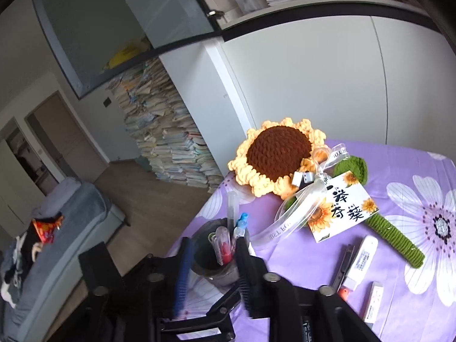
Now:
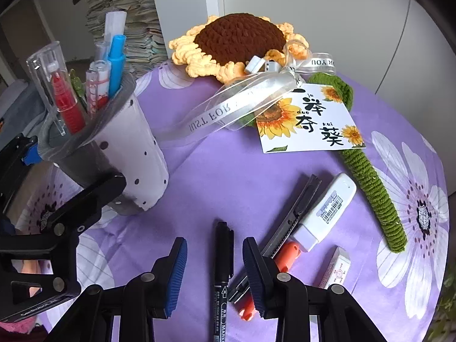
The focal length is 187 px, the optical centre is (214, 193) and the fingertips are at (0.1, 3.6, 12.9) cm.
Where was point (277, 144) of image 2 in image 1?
[323, 234]
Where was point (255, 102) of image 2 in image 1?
[306, 212]
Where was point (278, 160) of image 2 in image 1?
[326, 242]
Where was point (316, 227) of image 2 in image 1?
[355, 275]
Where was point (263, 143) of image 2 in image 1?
[315, 236]
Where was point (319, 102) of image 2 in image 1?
[343, 191]
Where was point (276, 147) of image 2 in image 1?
[323, 237]
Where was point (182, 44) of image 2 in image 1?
[241, 167]
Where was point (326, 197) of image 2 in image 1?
[358, 255]
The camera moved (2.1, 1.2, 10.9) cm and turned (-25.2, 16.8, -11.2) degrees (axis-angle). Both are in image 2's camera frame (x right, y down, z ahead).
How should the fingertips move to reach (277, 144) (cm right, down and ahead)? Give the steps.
Match in image 1: (323, 234)
Lens distortion: too large to triangulate
Estimated depth: about 14.4 cm
Right of the camera: about 5.2 cm
Down from the camera: about -4.0 cm
From the fingertips = (right, down, depth) - fingertips = (5.2, -4.0, 14.4) - (0.1, 3.6, 12.9) = (5.1, -7.6, 1.5) cm
Would closing now pinch that exact spot? no
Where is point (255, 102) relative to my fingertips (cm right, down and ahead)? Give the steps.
Match in image 1: (306, 212)
Lens distortion: too large to triangulate
Estimated depth: about 14.0 cm
Right of the camera: about 3.5 cm
Down from the camera: about -7.6 cm
From the fingertips = (right, down, depth) - fingertips = (3.5, -7.6, 14.0) - (0.1, 3.6, 12.9) = (3.4, -11.2, 1.1) cm
Would closing now pinch that exact spot? no
